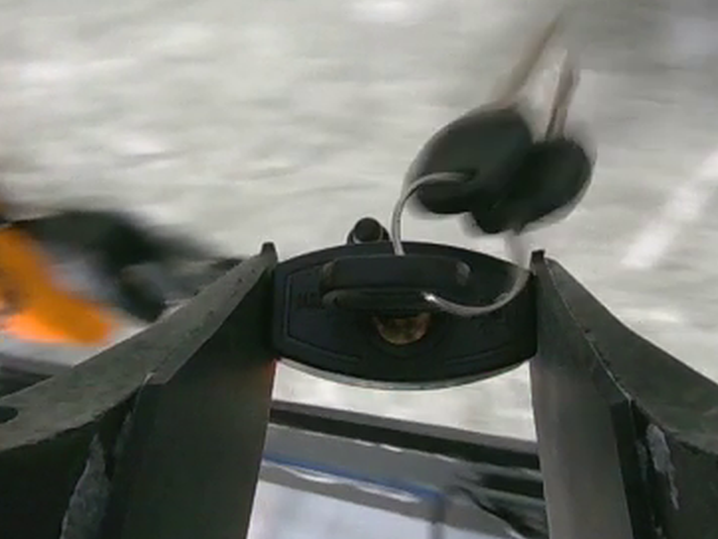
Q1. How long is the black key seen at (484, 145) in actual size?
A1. The length of the black key seen at (484, 145) is about 2.8 centimetres.

